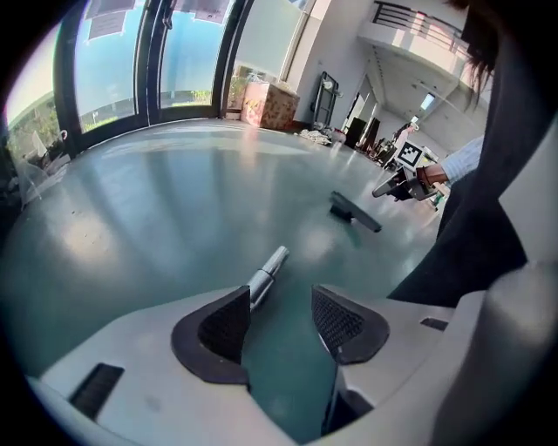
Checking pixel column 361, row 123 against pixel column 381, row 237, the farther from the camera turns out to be pixel column 361, row 123.
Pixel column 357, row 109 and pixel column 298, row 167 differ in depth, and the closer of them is pixel column 298, row 167.
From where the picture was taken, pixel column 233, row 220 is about 35 centimetres away.
